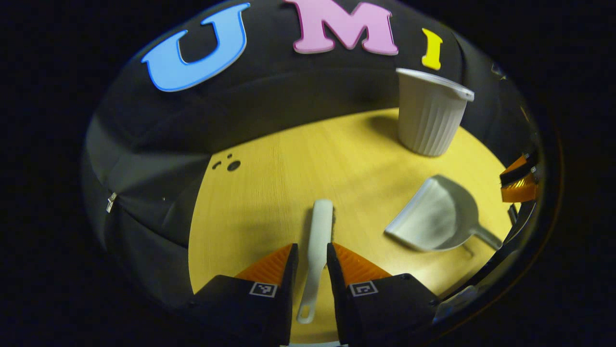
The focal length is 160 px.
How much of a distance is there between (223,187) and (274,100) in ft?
1.059

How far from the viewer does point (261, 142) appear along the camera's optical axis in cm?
51.3

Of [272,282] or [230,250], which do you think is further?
[230,250]

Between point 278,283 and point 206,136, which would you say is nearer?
point 278,283

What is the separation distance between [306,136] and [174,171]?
52.5cm

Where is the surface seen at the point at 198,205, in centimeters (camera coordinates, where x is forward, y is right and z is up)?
(37.0, -32.4, -9.7)

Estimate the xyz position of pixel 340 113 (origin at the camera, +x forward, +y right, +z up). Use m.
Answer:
(0.496, 0.119, 0.256)

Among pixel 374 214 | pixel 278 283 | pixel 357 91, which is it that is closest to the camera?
pixel 278 283

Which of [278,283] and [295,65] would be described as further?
[295,65]

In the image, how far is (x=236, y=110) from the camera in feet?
1.241

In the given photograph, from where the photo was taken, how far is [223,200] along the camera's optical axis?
0.368 metres

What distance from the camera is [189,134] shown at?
15.04 inches

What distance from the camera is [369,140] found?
41.0cm

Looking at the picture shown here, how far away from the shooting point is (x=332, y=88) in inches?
15.44

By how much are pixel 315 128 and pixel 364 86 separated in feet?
0.790

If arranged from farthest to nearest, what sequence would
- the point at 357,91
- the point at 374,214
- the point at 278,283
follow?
the point at 357,91
the point at 374,214
the point at 278,283

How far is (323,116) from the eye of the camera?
0.495m

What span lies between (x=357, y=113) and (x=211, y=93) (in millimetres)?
493

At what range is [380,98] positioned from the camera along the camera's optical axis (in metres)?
0.444

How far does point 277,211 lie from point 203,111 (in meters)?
0.385

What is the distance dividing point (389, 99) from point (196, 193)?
32.85 inches

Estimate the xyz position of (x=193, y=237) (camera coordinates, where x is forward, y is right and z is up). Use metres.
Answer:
(0.296, -0.302, -0.182)

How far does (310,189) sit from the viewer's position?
1.130 feet
